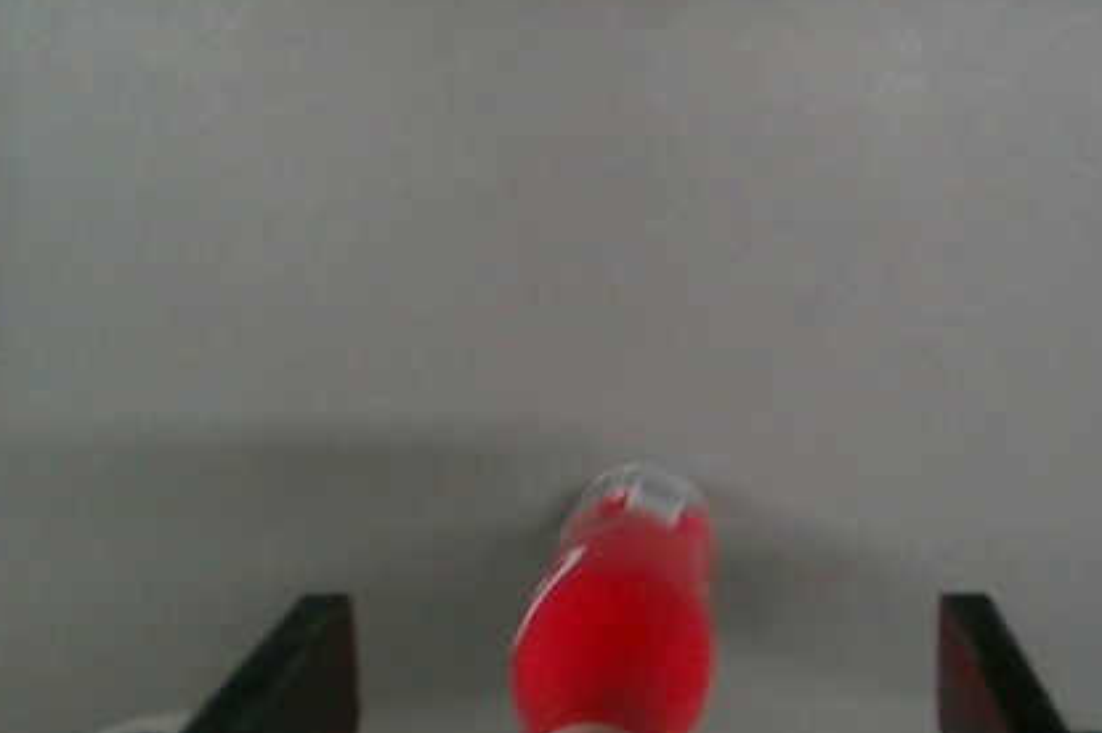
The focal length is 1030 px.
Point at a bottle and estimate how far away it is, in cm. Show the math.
Location: (614, 636)
Edge pixels: (514, 678), (708, 687)
Span in the image = √((708 − 514)² + (687 − 678)²) = 194 px
Real span ≈ 4.8 cm
Depth = focal length × real span ÷ span in the image = 1030 × 4.8 ÷ 194 = 25.5 cm
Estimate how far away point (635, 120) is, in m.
0.364
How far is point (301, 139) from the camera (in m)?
0.362
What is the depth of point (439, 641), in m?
0.372
